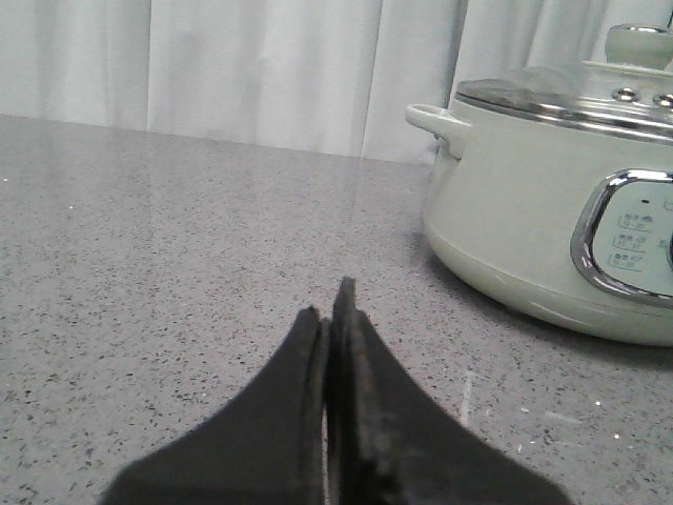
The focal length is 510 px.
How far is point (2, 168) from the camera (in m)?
0.52
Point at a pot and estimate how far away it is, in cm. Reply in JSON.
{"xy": [548, 213], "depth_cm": 30.4}
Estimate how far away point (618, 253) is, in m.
0.28
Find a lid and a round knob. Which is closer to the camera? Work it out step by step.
Lid: at (620, 97), depth: about 30.1 cm
Round knob: at (632, 44), depth: about 35.0 cm
Compare the depths: 30.1 < 35.0
Answer: lid
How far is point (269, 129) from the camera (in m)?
0.76
